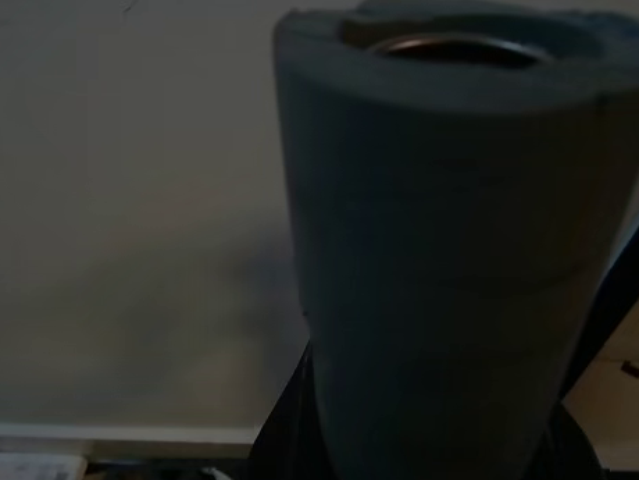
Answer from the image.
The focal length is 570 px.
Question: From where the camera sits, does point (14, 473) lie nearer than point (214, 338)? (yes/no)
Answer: No

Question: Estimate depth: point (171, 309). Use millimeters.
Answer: 430 mm

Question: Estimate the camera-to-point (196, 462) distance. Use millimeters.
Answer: 643 mm

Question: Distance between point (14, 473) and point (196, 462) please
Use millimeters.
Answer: 203 mm

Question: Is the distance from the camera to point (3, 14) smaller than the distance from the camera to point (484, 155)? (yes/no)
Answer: No

